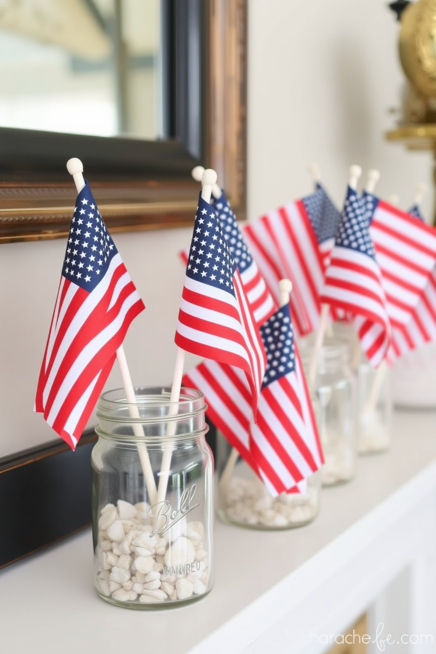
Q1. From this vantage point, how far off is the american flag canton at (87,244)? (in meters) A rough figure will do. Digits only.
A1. 0.74

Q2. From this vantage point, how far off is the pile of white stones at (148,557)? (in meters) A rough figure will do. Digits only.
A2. 0.75

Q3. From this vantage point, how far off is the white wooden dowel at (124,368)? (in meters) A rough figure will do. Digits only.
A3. 0.78

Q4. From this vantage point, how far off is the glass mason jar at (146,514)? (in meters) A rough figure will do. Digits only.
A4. 0.76

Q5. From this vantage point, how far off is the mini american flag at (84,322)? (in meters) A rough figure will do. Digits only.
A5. 0.74

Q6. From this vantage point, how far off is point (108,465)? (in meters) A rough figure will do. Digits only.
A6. 0.78

